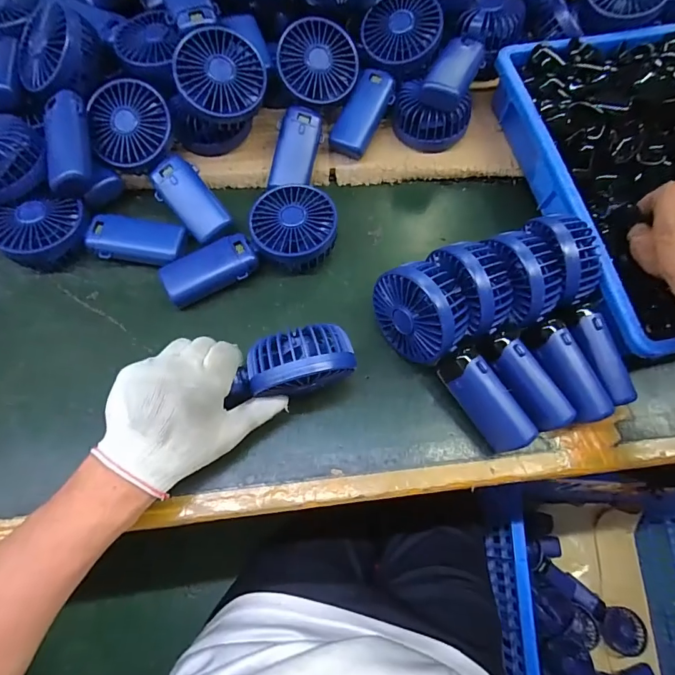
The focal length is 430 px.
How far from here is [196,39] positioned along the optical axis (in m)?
0.412

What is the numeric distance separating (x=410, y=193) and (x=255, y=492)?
365 mm

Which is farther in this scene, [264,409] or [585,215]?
[585,215]

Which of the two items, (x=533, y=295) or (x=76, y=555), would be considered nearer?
(x=76, y=555)

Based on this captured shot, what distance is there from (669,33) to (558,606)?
0.952 m

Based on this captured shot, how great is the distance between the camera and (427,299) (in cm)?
34.6

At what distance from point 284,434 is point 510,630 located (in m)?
0.560

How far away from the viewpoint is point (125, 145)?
434mm

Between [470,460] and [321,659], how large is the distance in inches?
8.90

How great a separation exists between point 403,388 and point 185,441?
198 mm

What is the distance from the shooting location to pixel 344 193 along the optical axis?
0.502m

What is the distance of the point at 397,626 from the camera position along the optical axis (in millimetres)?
471

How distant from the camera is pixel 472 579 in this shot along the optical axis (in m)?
0.542

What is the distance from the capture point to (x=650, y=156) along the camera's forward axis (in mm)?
461

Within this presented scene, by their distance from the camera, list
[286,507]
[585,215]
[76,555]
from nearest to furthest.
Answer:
[76,555]
[286,507]
[585,215]

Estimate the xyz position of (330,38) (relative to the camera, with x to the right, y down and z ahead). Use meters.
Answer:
(-0.007, -0.319, 0.457)

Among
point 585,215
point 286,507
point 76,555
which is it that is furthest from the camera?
point 585,215

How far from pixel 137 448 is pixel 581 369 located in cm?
36.2

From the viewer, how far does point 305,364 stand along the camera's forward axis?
32.6 centimetres

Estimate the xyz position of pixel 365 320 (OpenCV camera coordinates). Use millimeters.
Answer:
(29, -17, 435)

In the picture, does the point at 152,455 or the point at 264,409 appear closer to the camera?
the point at 152,455

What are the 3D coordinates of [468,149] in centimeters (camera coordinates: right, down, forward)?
(15.5, -22.3, 50.8)

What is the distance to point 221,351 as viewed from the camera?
34.2 centimetres
